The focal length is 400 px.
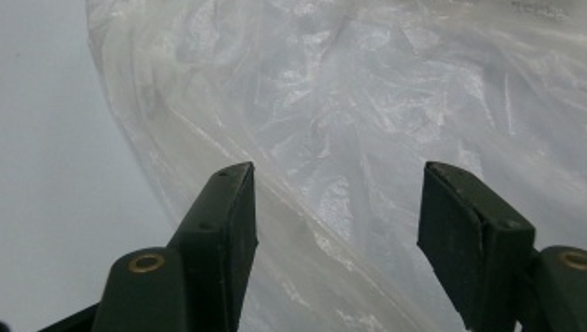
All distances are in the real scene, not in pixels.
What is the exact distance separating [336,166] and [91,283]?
116 mm

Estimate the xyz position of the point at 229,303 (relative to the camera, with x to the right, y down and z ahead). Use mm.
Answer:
(-12, 26, 74)

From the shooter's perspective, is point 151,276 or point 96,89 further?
point 96,89

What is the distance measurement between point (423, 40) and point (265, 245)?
0.115m

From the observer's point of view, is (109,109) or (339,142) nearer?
(339,142)

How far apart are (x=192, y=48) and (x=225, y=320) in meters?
0.175

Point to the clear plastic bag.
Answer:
(404, 100)

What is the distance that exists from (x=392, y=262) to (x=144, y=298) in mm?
99

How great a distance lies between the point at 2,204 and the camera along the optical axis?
20.6 cm

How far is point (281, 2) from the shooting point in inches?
8.41

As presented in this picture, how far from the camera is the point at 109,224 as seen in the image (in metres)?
0.183

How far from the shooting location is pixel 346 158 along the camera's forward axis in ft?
0.536

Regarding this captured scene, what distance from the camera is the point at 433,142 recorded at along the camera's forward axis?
156 millimetres

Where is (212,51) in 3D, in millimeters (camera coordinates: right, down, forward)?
(-42, -60, 212)

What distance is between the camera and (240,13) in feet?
0.717

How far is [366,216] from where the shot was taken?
0.494 ft

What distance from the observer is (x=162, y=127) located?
7.80 inches

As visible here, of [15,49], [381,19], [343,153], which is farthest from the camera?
[15,49]
